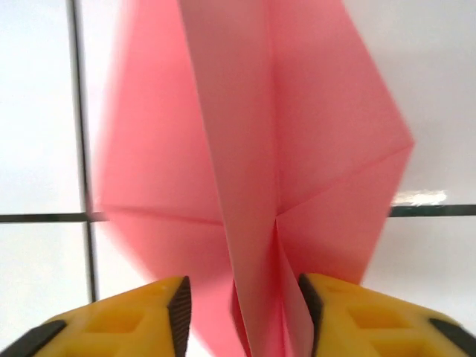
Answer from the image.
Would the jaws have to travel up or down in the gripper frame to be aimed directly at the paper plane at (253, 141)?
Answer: up
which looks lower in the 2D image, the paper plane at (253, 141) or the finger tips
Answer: the finger tips
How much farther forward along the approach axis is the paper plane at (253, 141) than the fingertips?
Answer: 1.0 inches
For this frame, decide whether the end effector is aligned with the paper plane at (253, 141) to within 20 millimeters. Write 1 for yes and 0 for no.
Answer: 0
